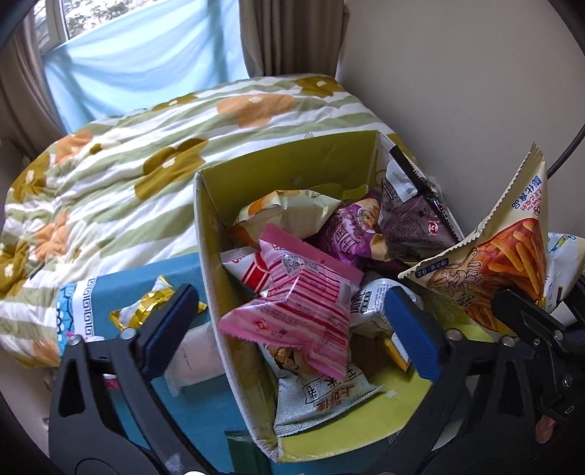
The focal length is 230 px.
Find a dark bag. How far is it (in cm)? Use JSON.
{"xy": [413, 215], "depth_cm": 18.1}
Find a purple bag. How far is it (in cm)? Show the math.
Location: (347, 234)
Opposite edges: (338, 208), (359, 269)
Apparent size = sqrt((359 - 338)**2 + (269 - 208)**2) = 65 px
Physical size ~ 7.3 cm
Depth = focal length * physical size / apparent size = 230 * 7.3 / 65 = 25.8 cm
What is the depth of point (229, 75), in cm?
111.5
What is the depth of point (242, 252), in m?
0.24
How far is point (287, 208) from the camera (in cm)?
21.9
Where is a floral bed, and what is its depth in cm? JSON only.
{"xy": [146, 146], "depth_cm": 67.1}
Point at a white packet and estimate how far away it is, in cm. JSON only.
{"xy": [190, 358], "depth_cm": 20.8}
